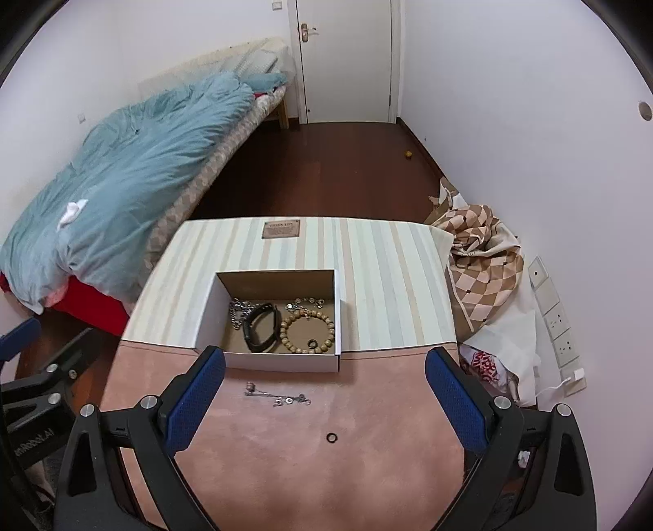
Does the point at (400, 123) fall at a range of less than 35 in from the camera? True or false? False.
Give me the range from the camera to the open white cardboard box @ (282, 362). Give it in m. 0.284
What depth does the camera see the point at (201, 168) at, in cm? 69.5
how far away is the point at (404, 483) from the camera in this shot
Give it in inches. 8.6
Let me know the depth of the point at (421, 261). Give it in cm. 42.7
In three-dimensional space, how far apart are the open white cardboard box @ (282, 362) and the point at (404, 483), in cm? 22.0
